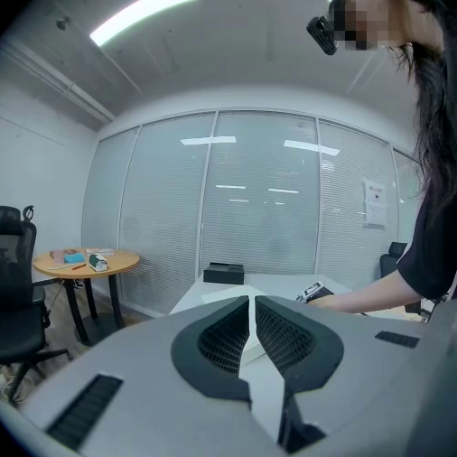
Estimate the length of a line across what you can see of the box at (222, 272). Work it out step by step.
True size: about 23.3 cm
Edges: (204, 271), (243, 275)
Apparent size = sqrt((243 - 204)^2 + (275 - 271)^2) = 39 px
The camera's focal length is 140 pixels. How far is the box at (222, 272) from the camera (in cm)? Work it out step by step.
Depth = focal length * true size / apparent size = 140 * 23.3 / 39 = 83.6 cm
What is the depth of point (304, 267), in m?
1.12
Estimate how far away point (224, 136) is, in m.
1.16
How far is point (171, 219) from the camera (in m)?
1.18
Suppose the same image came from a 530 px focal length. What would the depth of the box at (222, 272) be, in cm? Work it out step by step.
Depth = focal length * true size / apparent size = 530 * 23.3 / 39 = 316.6 cm
